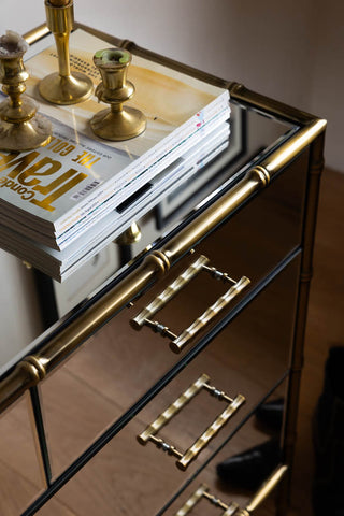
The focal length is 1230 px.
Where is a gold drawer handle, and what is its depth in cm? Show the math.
Pixel: (172, 294)
Edge pixels: (135, 329), (245, 276)
Span in the image = √((245 - 135)² + (329 - 276)²) = 122 px
Physical span ≈ 11.1 cm
Depth = focal length · physical span / span in the image = 1230 · 11.1 / 122 = 111.9 cm
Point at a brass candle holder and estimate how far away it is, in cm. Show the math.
Pixel: (116, 98)
Edge pixels: (111, 48), (120, 140)
Span in the image = √((120 - 111)² + (140 - 48)²) = 92 px
Physical span ≈ 8.3 cm
Depth = focal length · physical span / span in the image = 1230 · 8.3 / 92 = 111.0 cm
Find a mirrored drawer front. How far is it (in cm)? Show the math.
Pixel: (187, 400)
Edge pixels: (52, 469), (292, 316)
Span in the image = √((292 - 52)² + (469 - 316)²) = 285 px
Physical span ≈ 27.7 cm
Depth = focal length · physical span / span in the image = 1230 · 27.7 / 285 = 119.5 cm
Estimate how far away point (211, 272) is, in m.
1.15
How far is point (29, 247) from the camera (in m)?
1.07
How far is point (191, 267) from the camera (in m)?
1.13
